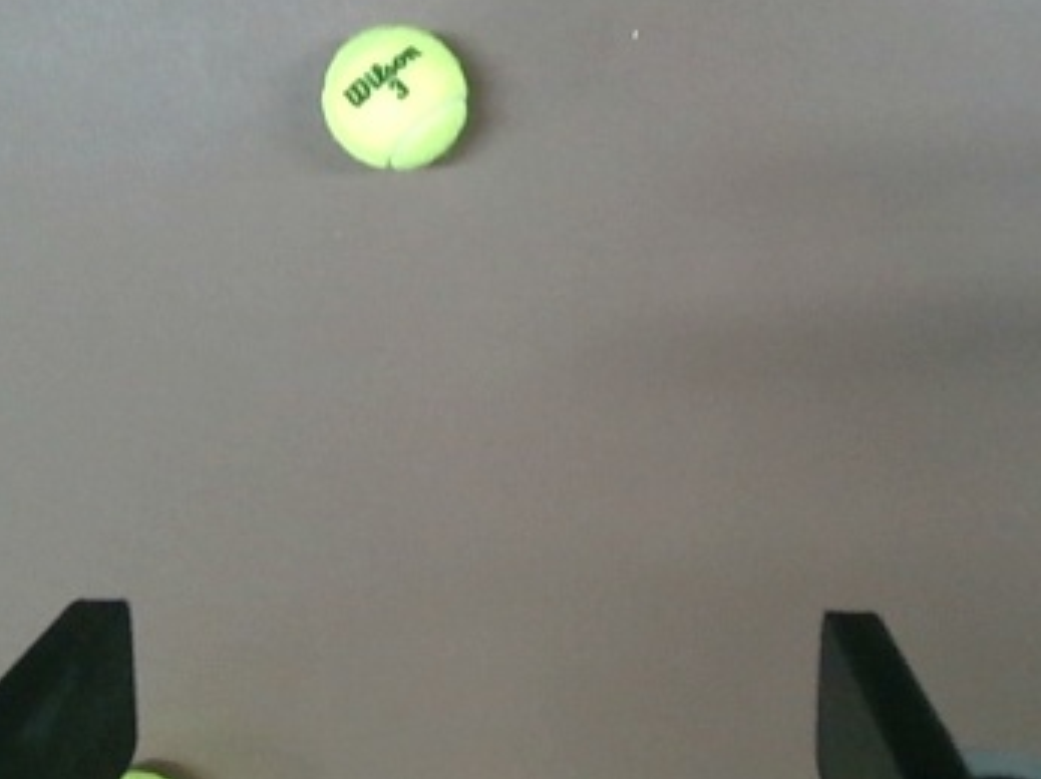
(1) open gripper how much for the ball seen at [398, 85]? (Unit: inches)
Solution: 2.6
(2) camera to the ball seen at [398, 85] distance pls
(Unit: inches)
Solution: 20.9
